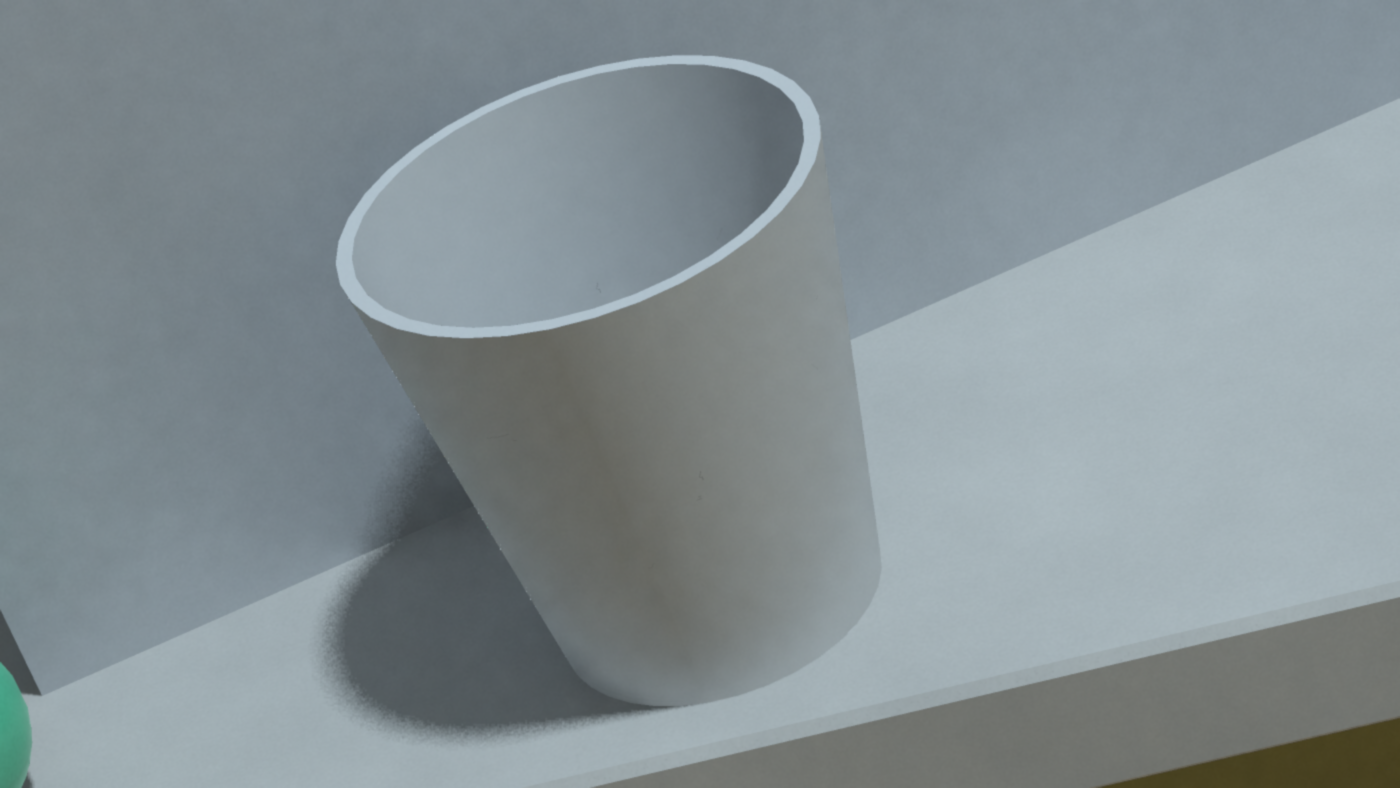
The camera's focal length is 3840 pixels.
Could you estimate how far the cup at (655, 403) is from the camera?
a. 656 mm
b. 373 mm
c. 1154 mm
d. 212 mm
a. 656 mm
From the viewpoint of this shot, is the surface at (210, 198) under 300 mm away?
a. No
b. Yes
a. No
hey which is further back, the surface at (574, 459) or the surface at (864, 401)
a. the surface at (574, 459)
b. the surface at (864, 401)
b. the surface at (864, 401)
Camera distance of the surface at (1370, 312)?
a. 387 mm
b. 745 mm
b. 745 mm
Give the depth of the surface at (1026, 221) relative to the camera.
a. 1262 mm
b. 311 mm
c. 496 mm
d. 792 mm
d. 792 mm
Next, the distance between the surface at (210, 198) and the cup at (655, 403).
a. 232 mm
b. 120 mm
b. 120 mm
